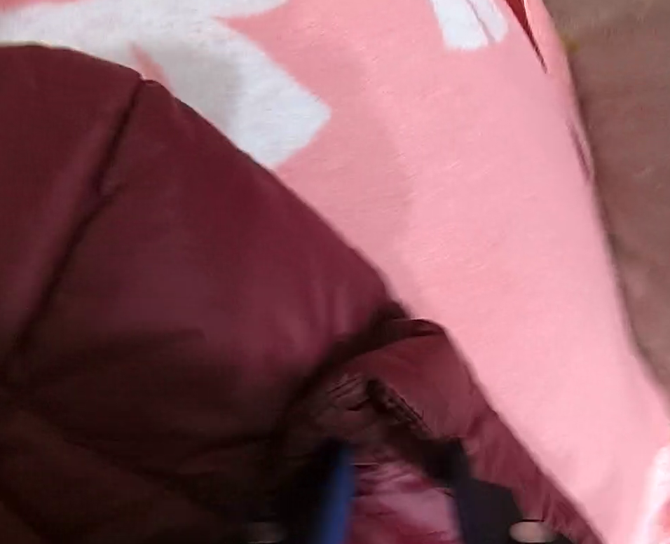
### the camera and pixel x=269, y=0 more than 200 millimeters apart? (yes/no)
no

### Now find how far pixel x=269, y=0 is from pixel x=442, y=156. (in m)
around 0.086 meters

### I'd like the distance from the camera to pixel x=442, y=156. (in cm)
around 15.7 centimeters

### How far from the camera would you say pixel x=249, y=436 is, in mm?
around 96 millimeters

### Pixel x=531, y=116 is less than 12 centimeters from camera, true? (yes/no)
no

